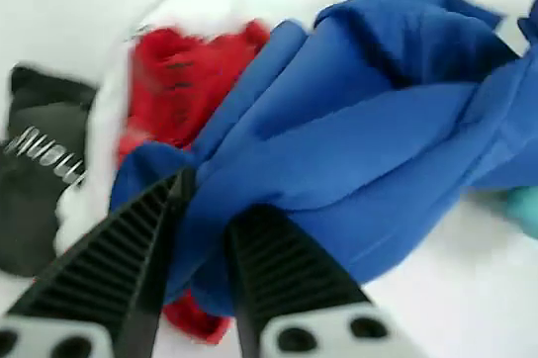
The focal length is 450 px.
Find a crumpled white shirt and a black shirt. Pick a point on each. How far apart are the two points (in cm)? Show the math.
Crumpled white shirt: pixel (99, 152), depth ≈ 29.9 cm
Black shirt: pixel (31, 171), depth ≈ 30.5 cm
Difference in the image plane ≈ 5.0 cm
Depth difference = 30.5 − 29.9 = 0.6 cm
Total distance = √(difference in the image plane² + depth difference²) = √(5.0² + 0.6²) = 5.0 cm
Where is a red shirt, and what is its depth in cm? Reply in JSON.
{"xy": [178, 84], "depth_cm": 28.5}
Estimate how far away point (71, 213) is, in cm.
29.5
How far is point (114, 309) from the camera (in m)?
0.084
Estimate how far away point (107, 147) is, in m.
0.298
